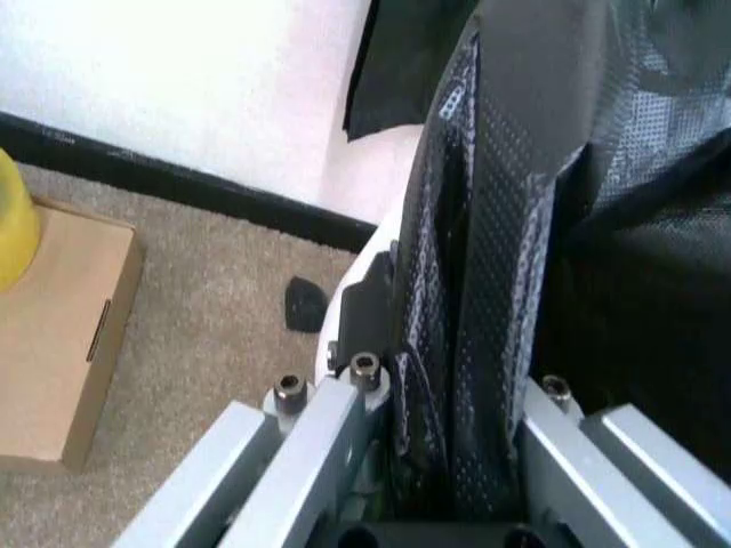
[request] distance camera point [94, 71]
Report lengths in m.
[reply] 0.365 m or so.
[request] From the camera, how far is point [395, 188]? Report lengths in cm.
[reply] About 48.6 cm.
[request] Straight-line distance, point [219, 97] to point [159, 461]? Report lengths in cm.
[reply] I'd say 28.8 cm.
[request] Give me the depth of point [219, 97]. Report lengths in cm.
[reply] 38.9 cm from the camera.
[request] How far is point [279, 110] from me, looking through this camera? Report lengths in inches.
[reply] Close to 15.8 in.
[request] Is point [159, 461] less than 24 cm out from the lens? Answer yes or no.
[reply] no
